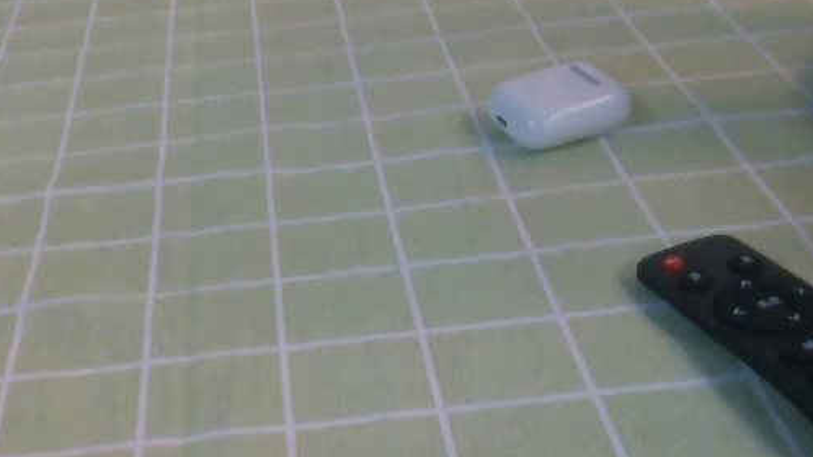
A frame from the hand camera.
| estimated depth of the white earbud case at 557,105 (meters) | 0.417 |
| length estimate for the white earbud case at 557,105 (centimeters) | 5.6 |
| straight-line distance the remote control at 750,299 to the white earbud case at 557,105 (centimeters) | 13.8 |
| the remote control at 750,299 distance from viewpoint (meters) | 0.318 |
